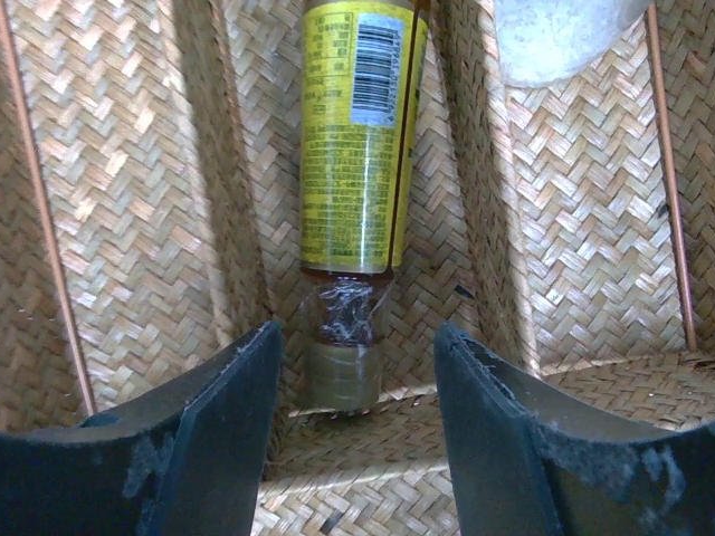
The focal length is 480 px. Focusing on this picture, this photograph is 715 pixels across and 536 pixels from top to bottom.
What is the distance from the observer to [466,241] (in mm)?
195

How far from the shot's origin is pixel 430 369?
0.199m

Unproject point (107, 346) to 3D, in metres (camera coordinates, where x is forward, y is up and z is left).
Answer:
(0.201, -0.033, 0.105)

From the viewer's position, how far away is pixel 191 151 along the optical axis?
13.3cm

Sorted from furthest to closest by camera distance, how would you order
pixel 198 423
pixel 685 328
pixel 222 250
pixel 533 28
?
pixel 685 328 > pixel 533 28 > pixel 222 250 > pixel 198 423

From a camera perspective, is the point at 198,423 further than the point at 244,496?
No

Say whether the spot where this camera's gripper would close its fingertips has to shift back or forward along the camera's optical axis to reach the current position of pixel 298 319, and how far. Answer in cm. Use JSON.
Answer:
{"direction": "forward", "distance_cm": 5.0}

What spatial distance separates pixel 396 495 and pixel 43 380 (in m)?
0.146

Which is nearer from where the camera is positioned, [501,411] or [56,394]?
[501,411]

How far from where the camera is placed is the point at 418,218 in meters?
0.196

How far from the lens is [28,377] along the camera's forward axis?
0.169 metres

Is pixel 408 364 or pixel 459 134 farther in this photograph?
pixel 408 364

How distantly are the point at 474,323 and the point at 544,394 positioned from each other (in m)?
0.109

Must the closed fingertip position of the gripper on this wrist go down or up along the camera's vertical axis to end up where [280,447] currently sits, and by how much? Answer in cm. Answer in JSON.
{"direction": "down", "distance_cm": 4.4}

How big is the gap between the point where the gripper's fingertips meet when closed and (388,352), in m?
0.053

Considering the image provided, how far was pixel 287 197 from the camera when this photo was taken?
19.7 cm

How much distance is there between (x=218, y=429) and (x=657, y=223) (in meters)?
0.186

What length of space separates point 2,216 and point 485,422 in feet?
0.589

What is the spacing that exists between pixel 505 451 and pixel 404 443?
86 mm

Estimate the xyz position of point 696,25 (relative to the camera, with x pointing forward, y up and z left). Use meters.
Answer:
(0.164, 0.083, -0.116)

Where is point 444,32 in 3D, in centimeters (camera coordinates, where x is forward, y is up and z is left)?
(17.8, 8.7, -3.2)

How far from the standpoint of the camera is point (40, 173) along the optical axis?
193 mm

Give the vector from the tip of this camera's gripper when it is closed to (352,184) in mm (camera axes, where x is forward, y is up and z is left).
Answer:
(8, 47, 1)

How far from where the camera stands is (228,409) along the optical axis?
92 mm

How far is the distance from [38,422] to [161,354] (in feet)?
0.159

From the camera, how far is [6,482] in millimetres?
40

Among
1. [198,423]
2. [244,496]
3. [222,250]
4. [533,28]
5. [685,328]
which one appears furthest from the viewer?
[685,328]
